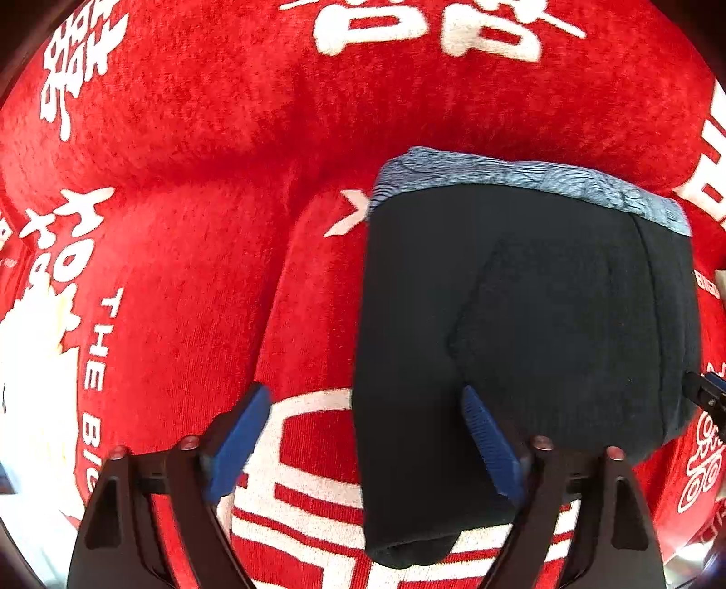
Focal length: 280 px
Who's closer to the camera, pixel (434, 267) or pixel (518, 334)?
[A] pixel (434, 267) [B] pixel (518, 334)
[B] pixel (518, 334)
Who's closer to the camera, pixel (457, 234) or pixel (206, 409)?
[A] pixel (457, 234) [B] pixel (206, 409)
[A] pixel (457, 234)
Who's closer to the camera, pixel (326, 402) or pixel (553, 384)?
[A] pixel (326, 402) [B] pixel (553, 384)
[B] pixel (553, 384)
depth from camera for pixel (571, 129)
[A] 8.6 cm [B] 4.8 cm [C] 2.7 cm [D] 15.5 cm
[D] 15.5 cm
